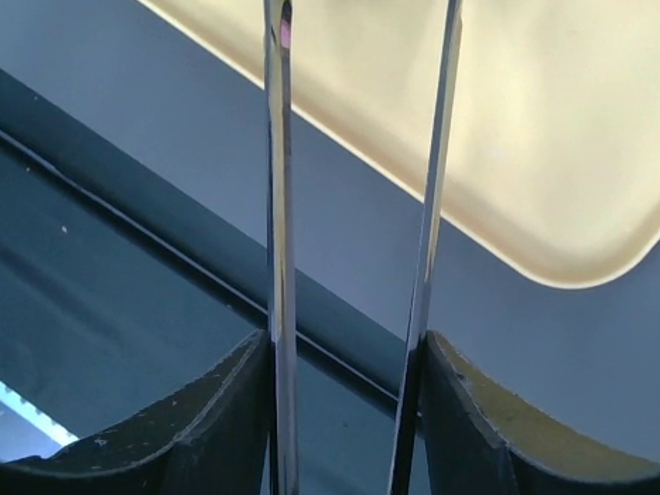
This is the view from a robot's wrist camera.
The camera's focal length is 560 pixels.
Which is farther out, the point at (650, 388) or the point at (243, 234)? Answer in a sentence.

Between the point at (650, 388) and the point at (243, 234), the greater distance from the camera belongs to the point at (243, 234).

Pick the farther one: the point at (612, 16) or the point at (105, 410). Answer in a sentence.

Between the point at (612, 16) and the point at (105, 410), the greater distance from the camera belongs to the point at (105, 410).

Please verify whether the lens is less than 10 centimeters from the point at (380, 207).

no

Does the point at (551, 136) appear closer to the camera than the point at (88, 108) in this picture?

yes

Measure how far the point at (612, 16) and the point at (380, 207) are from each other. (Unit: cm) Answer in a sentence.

Taking depth into account, the point at (612, 16) and the point at (380, 207) are 12.1 centimeters apart.

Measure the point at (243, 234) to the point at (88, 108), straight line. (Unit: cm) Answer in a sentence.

Measured in 3D, the distance from the point at (243, 234) to the point at (88, 108) is 10.1 centimeters.

